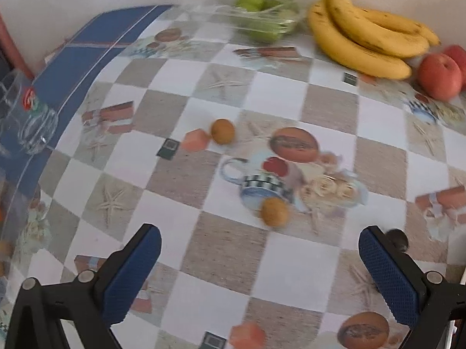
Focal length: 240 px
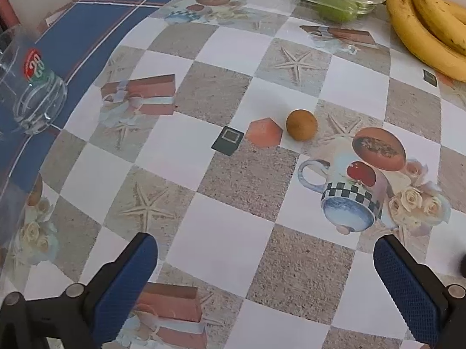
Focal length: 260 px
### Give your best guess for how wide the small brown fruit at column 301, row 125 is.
2.6 centimeters

